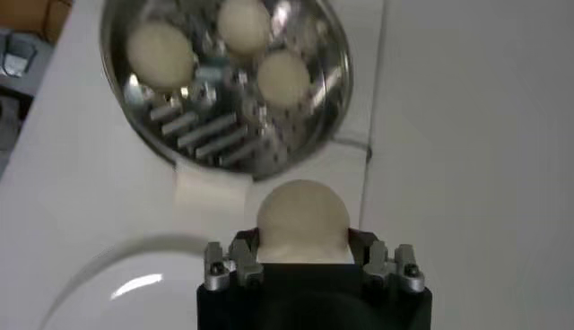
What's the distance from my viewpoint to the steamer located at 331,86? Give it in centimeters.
Around 39.3 cm.
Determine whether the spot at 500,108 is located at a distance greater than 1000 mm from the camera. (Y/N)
N.
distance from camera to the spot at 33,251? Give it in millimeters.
Around 418 mm.
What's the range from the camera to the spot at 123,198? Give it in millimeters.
Around 468 mm.
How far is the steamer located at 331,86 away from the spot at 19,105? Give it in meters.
Around 0.946 m.
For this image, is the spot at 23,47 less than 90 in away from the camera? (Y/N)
Y.
